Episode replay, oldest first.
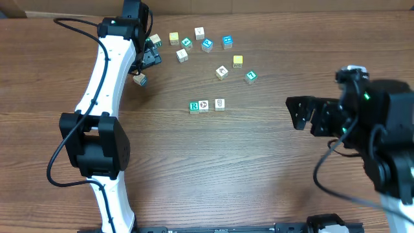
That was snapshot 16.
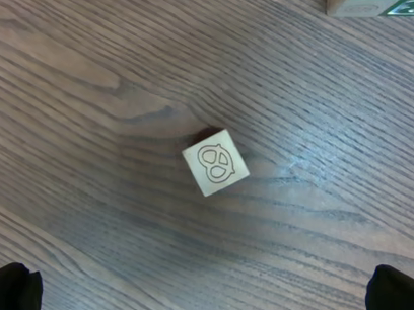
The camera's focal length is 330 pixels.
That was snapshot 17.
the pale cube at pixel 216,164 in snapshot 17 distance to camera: 7.4 inches
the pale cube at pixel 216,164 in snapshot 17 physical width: 1.1 inches
